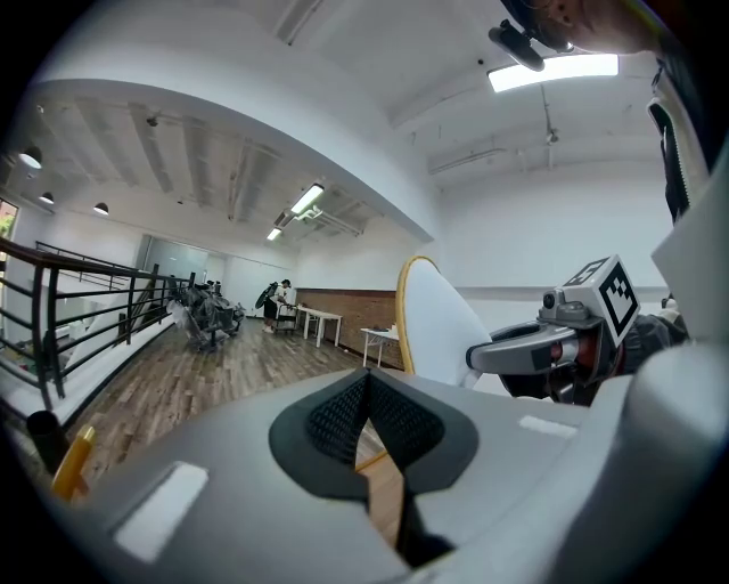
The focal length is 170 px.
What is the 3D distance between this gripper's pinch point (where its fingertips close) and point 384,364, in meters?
3.14

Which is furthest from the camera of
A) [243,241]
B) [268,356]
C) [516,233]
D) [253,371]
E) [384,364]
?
[243,241]

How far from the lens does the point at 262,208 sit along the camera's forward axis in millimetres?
4086

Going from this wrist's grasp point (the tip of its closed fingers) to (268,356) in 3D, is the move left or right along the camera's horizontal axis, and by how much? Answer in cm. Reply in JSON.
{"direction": "left", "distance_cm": 165.0}

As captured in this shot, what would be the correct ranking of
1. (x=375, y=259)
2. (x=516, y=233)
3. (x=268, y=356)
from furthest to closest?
(x=375, y=259) → (x=268, y=356) → (x=516, y=233)

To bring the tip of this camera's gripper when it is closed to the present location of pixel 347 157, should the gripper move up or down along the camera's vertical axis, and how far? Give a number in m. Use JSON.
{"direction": "up", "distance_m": 1.144}

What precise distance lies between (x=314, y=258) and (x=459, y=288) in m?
4.43

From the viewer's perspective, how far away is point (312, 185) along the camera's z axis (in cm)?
247.9

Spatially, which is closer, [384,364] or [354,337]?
[384,364]

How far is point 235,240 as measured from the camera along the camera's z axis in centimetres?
469.6

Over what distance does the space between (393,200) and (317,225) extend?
3321mm

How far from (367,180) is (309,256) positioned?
4.70 m

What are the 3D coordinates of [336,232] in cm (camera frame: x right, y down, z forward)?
(-84.6, -153.8, 466.4)

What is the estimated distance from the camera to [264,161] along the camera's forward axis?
2465 mm

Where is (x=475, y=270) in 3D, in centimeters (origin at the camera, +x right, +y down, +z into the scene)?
(139.9, -20.4, 199.0)

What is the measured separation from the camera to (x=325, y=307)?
462.6cm

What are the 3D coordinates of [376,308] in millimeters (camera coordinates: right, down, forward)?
(191, 427, 3330)

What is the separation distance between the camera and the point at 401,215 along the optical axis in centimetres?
180.5

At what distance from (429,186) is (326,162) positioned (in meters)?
1.71

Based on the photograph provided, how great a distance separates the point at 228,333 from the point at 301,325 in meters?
2.27

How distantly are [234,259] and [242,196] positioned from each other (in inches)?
84.47

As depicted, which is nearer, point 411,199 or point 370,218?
point 411,199

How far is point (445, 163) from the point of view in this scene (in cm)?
198.7

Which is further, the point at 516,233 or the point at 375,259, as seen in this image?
the point at 375,259

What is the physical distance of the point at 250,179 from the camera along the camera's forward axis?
2934 mm

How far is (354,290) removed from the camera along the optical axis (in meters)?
3.86

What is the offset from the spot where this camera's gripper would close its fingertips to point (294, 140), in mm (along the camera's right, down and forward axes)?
(-518, -1084, 832)
